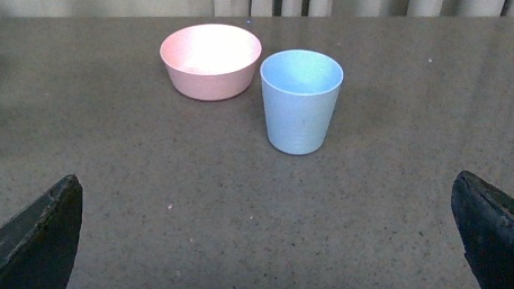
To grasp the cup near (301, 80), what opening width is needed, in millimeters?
65 mm
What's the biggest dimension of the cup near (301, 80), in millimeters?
105 mm
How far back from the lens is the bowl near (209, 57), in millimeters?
592 mm
